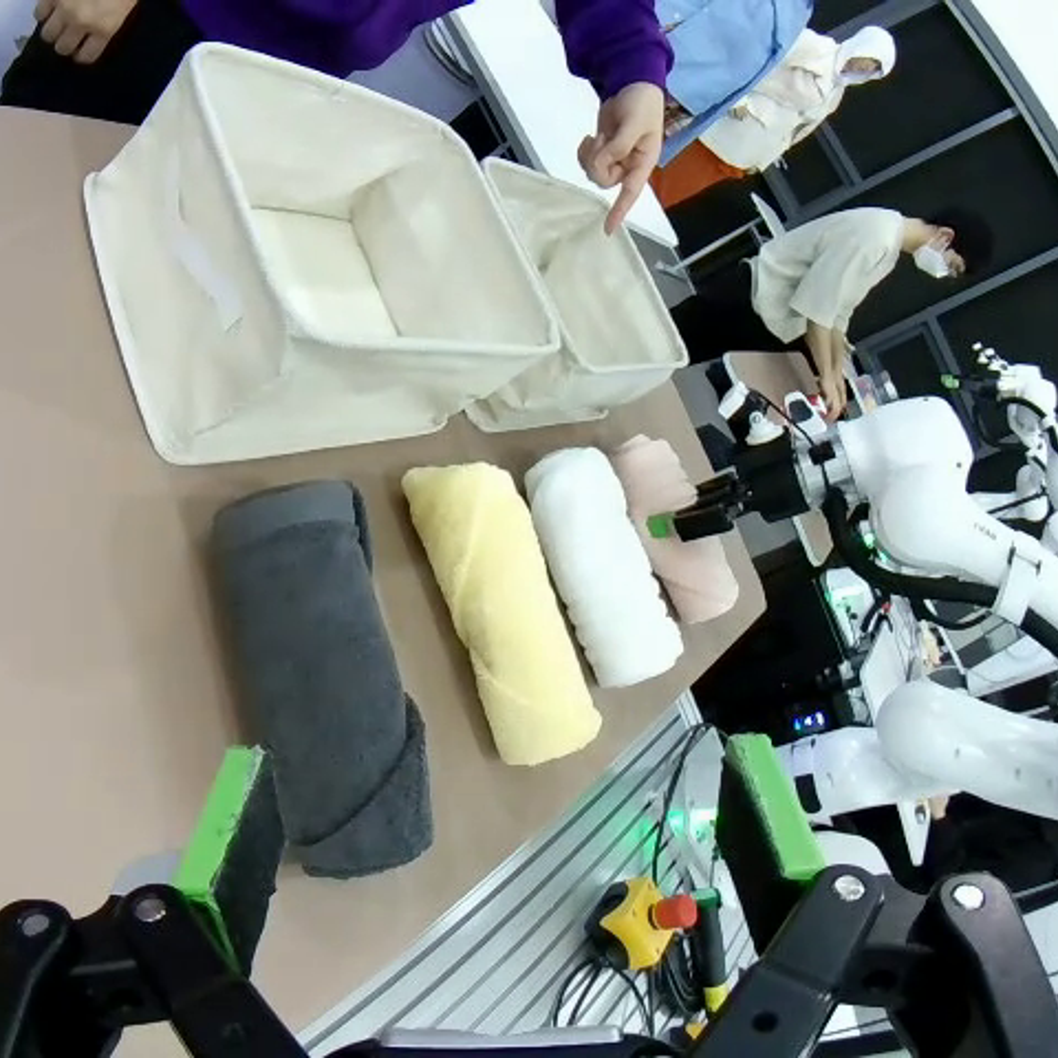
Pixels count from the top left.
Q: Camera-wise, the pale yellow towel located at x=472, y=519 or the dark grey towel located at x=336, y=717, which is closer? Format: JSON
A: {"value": "dark grey towel"}
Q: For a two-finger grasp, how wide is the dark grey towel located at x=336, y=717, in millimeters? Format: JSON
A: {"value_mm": 84}
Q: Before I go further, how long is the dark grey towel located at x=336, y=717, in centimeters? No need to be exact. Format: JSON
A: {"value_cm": 20}
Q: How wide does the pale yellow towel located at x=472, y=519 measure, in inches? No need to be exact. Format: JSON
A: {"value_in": 3}
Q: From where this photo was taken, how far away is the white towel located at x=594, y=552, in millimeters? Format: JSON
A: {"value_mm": 663}
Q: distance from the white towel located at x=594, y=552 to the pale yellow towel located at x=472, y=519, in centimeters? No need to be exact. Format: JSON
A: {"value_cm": 15}
